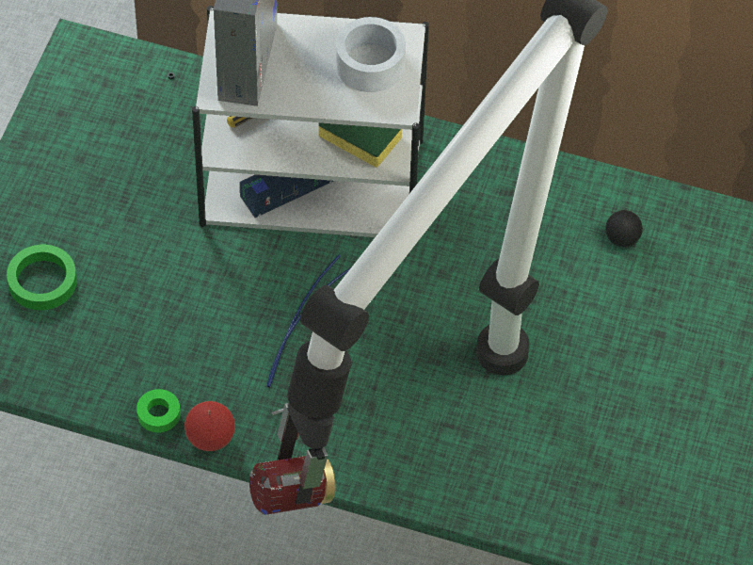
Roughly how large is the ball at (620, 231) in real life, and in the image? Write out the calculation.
Real size ~ 5.6 cm
Endpoints: (611, 241), (637, 215)
Apparent size = sqrt((637 - 611)**2 + (241 - 215)**2) = 37 px
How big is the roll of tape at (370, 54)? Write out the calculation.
Real size ~ 11.2 cm
Endpoints: (370, 17), (370, 91)
Apparent size = 91 - 17 = 74 px
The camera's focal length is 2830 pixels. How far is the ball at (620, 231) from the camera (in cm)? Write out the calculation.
Depth = focal length * real size / apparent size = 2830 * 5.6 / 37 = 428.3 cm
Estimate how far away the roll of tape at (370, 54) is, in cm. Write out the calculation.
Depth = focal length * real size / apparent size = 2830 * 11.2 / 74 = 428.3 cm
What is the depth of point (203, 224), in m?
4.338
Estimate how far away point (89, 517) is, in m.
5.069
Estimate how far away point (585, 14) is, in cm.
362.7
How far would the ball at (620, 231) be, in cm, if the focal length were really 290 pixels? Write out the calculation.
Depth = focal length * real size / apparent size = 290 * 5.6 / 37 = 43.9 cm
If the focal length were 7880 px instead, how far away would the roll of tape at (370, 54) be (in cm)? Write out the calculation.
Depth = focal length * real size / apparent size = 7880 * 11.2 / 74 = 1192.6 cm
